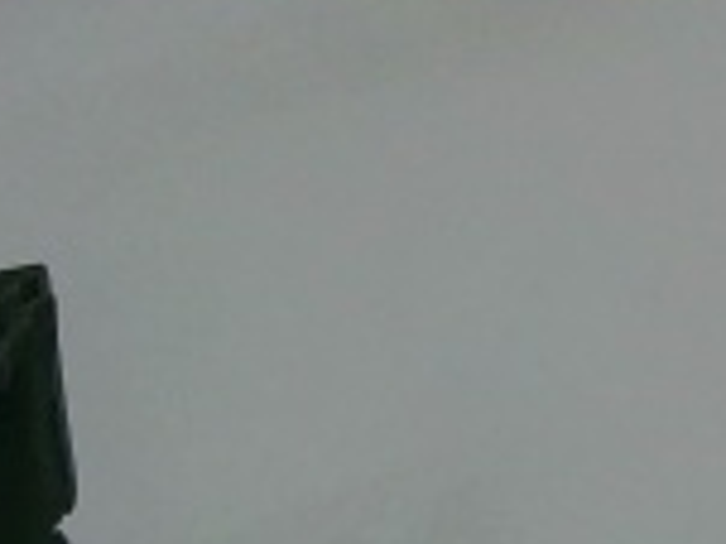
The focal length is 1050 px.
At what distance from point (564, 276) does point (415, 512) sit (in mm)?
71

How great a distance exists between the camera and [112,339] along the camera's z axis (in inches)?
9.31

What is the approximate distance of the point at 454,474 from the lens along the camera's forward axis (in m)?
0.196

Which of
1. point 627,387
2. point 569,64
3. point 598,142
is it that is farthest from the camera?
point 569,64

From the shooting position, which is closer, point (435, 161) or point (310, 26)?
point (435, 161)

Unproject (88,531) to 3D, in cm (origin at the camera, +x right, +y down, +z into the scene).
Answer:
(-4.9, 4.7, 19.7)

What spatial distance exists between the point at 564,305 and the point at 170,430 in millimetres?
87

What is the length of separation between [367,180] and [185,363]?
0.074 metres

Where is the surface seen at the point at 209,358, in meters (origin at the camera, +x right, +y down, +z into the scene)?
(-0.032, 0.019, 0.228)

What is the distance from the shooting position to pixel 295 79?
0.317 meters

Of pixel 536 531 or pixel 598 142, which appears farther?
pixel 598 142

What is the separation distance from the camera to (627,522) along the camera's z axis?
0.182 meters

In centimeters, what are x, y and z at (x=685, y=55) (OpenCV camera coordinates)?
(9.7, -6.5, 30.5)

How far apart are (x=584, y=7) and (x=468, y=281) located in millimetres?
140

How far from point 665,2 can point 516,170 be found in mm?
105

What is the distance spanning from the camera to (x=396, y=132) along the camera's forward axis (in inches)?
11.39

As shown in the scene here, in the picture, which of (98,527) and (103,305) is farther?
(103,305)

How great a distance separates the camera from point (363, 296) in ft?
0.780

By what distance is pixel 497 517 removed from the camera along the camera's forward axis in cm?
18.7

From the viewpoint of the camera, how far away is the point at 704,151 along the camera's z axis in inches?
10.50

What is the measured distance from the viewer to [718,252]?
0.235 meters

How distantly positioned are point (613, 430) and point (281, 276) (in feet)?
0.286

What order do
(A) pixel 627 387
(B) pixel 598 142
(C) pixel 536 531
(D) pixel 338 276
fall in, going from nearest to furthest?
1. (C) pixel 536 531
2. (A) pixel 627 387
3. (D) pixel 338 276
4. (B) pixel 598 142
